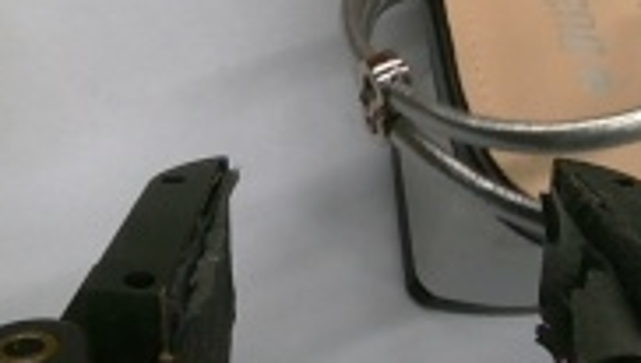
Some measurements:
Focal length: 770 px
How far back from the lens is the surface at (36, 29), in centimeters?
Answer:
19.8 cm from the camera.
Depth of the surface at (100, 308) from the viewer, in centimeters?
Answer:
I'd estimate 7.4 cm.
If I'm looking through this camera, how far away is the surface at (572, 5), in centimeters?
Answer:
Close to 14.8 cm.
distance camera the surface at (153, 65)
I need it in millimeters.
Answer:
It's 196 mm away.
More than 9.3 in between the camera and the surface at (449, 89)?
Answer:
No
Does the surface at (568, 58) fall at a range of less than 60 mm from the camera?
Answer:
No
